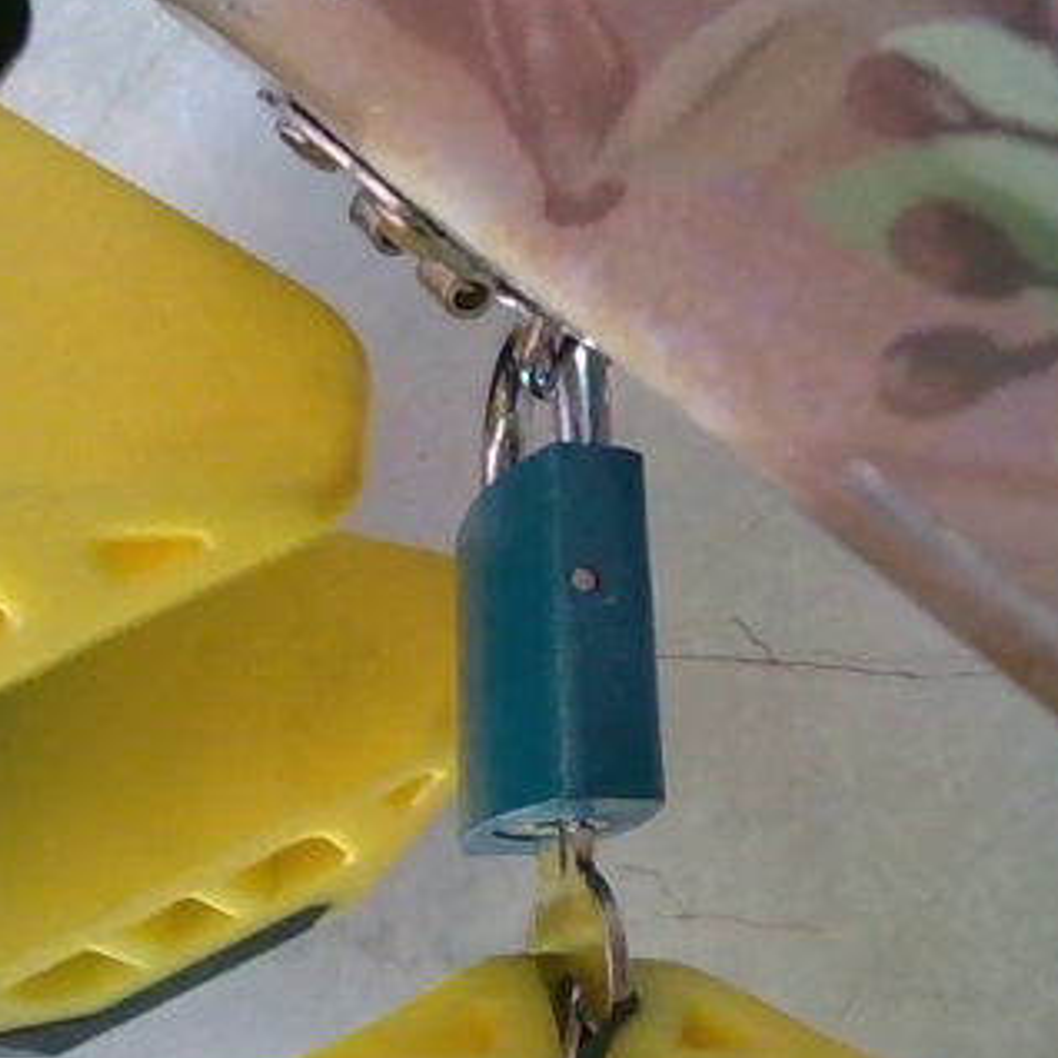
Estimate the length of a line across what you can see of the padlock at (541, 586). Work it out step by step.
Real span ≈ 1.4 cm
Edges: (461, 588), (650, 585)
Span in the image = √((650 - 461)² + (588 - 585)²) = 189 px
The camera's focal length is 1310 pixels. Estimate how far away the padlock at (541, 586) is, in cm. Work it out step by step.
Distance from the camera = focal length × real span / span in the image = 1310 × 1.4 / 189 = 9.7 cm
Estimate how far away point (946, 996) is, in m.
0.121
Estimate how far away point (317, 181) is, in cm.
23.7
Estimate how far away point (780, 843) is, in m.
0.138
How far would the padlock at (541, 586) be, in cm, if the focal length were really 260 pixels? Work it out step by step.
Distance from the camera = focal length × real span / span in the image = 260 × 1.4 / 189 = 1.9 cm
